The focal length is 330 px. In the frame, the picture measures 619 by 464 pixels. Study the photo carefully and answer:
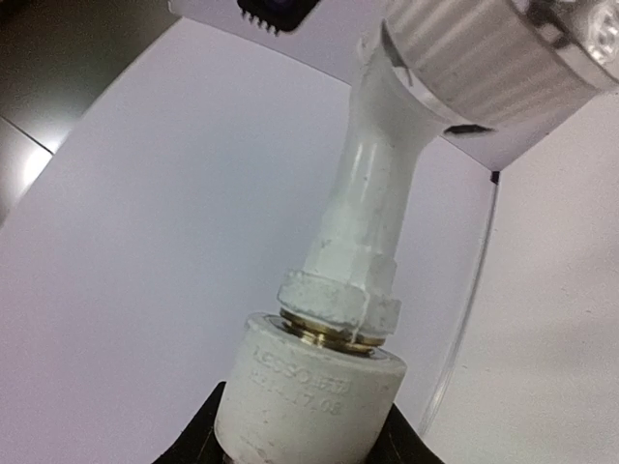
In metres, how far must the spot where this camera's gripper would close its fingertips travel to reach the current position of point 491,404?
0.446

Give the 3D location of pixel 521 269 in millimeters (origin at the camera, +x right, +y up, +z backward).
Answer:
(381, -74, -479)

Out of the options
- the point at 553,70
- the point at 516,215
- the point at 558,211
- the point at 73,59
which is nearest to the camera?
the point at 553,70

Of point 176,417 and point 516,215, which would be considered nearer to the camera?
point 176,417

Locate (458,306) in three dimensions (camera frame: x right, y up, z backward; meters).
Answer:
(0.308, -0.158, -0.581)

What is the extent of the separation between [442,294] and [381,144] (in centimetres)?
59.2

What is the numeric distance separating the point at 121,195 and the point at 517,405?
74.7 centimetres

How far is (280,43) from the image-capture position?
741 millimetres

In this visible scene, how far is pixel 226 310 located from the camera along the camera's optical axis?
0.534 meters

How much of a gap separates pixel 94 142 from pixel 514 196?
3.024 ft

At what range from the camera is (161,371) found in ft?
1.578

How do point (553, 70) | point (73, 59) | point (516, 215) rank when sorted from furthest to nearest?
point (73, 59)
point (516, 215)
point (553, 70)

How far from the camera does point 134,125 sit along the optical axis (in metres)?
0.639

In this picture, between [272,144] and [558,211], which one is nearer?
[558,211]

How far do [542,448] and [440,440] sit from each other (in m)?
0.220

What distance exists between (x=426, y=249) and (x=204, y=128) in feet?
1.706

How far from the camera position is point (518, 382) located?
0.350m

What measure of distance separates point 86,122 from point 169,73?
23.4 centimetres

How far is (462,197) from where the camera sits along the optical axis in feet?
2.224

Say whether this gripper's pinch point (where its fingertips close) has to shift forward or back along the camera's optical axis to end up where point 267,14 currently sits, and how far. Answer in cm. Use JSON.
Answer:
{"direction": "forward", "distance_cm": 4.3}

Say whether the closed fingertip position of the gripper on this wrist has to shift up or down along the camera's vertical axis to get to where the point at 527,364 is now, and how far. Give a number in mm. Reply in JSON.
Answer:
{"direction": "down", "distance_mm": 140}

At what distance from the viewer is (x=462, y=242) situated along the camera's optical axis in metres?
0.635

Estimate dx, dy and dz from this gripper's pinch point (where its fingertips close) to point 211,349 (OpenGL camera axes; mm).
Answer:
(-149, -152, -413)

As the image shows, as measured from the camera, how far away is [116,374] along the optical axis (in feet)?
1.526

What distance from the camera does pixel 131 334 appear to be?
495 mm

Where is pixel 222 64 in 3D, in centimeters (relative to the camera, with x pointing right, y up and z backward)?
(-19.4, 40.2, -73.6)

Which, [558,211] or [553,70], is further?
[558,211]
